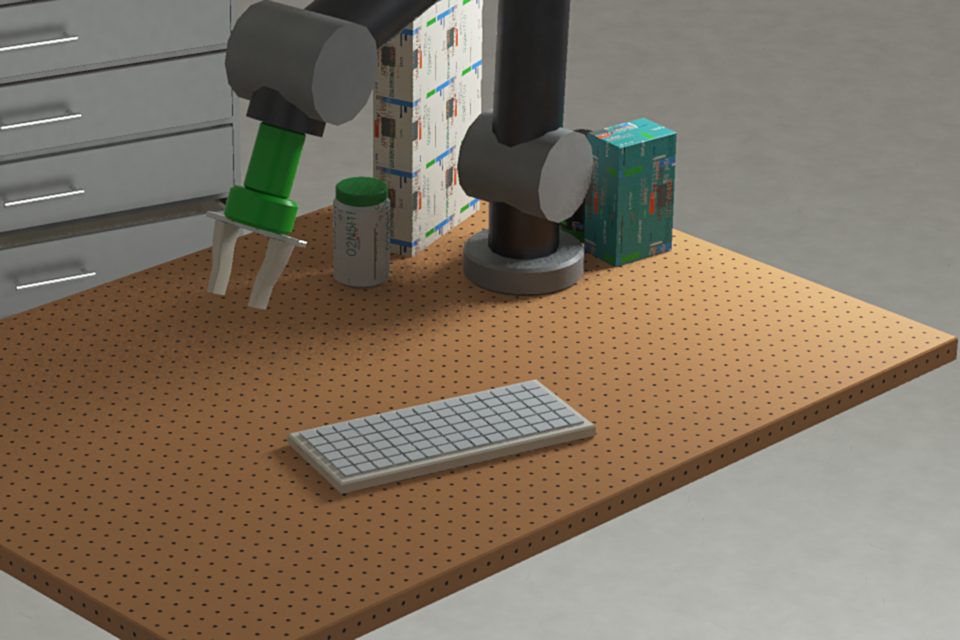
depth from camera for the jar at (x=361, y=232)
(1) 12.3 ft
(2) 17.6 ft
(1)
Checking: how far is the spot at pixel (x=506, y=24) from the jar at (x=361, y=232)?
(1) 1.4 ft
(2) 1.0 ft
(2)
Tell me the distance from the viewpoint to the box at (x=630, y=192).
(1) 26.9 ft
(2) 12.5 ft
(2)
